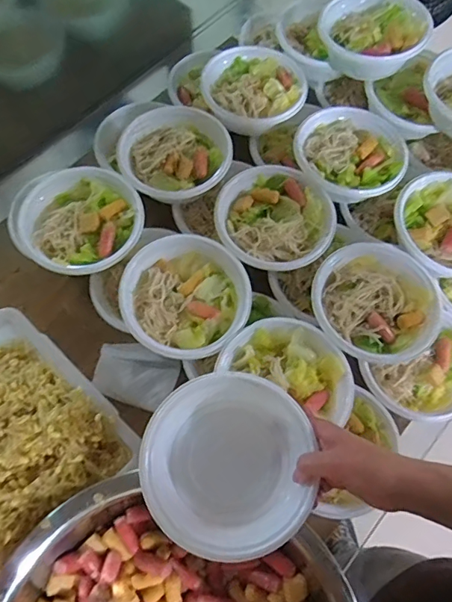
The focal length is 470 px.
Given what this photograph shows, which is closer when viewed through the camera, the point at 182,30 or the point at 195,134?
the point at 195,134

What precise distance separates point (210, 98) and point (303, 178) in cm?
20.3

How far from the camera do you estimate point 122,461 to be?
57.3 centimetres

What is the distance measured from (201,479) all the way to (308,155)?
19.10 inches

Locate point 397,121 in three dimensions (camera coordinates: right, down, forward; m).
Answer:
(0.268, -0.281, 0.747)

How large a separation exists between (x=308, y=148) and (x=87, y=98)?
0.51m

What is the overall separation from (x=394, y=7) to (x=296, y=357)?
0.55m

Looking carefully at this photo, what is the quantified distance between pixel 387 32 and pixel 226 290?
458 millimetres

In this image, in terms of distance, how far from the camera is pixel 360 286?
0.64m

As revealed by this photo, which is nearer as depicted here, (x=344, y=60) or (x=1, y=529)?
(x=1, y=529)

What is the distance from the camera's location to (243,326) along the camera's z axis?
2.031ft

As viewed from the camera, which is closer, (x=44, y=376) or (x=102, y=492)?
(x=102, y=492)

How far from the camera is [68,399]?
0.57 metres

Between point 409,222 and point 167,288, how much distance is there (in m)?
0.36

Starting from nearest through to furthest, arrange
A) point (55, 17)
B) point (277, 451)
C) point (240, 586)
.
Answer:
point (277, 451), point (240, 586), point (55, 17)

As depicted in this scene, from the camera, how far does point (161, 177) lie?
700 millimetres

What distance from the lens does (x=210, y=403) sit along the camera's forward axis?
1.669 ft

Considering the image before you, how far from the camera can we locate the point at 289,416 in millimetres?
472

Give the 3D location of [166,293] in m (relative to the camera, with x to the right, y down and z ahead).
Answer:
(-0.078, -0.010, 0.618)

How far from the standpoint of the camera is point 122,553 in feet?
1.79

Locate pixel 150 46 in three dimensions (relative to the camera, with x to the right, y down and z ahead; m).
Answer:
(-0.151, -0.509, 0.950)

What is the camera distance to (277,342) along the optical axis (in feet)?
2.00

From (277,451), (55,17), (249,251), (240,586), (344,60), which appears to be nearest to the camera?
(277,451)
